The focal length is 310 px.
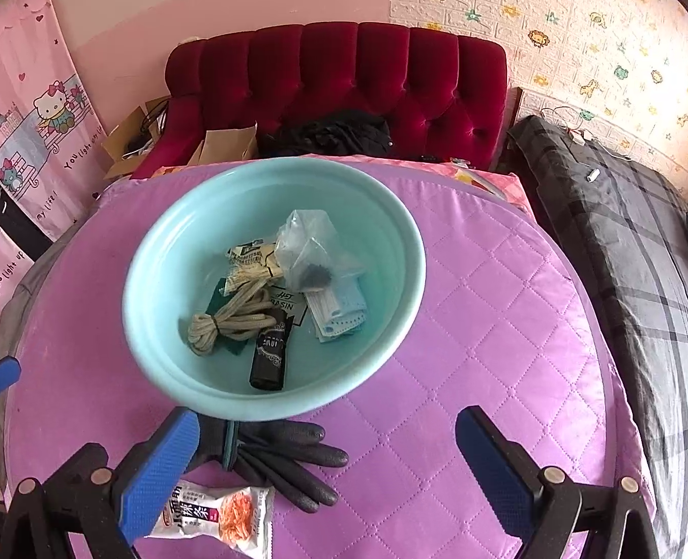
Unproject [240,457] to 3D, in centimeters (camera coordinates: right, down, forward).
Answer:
(-8.5, 14.5, 21.8)

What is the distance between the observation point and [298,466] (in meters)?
0.228

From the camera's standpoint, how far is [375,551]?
0.192 metres

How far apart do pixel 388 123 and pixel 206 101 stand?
671mm

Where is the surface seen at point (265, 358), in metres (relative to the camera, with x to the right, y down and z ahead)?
(-0.072, 0.071, 0.272)

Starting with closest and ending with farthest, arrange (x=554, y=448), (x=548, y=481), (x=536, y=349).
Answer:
(x=548, y=481) < (x=554, y=448) < (x=536, y=349)

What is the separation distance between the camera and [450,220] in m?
0.395

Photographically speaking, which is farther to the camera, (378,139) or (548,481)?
(378,139)

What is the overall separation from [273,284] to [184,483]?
8.61 inches

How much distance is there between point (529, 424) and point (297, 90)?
1.124 m

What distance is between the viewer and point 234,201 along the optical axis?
33.6 centimetres

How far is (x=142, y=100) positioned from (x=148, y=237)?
4.534 feet

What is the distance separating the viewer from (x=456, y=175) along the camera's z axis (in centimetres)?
48.9

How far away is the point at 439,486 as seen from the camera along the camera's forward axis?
0.729 feet

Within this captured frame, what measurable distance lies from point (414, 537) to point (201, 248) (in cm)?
36.8

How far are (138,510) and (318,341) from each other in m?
0.255

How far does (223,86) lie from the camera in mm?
924

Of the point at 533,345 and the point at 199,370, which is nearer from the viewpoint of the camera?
the point at 199,370

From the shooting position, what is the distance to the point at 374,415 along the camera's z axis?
26.6 centimetres

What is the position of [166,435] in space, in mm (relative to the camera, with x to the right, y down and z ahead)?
(-57, 48, 79)

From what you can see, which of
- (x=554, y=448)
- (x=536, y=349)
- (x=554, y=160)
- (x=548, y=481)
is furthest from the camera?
(x=554, y=160)

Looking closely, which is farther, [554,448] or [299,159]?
[299,159]

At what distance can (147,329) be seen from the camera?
0.230 metres
